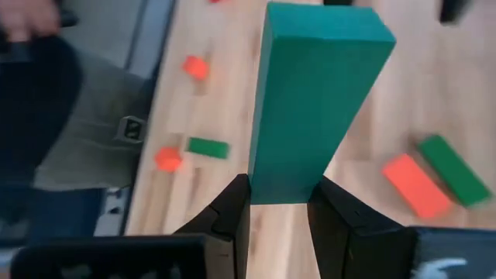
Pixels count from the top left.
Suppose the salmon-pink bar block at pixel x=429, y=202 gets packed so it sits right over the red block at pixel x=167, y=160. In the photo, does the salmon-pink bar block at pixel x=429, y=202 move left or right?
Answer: left
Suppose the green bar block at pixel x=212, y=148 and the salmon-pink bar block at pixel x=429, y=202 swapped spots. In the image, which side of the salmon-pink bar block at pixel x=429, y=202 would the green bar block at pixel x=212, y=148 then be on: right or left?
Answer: right
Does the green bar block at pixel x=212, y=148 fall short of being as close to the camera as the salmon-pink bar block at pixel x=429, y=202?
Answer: yes
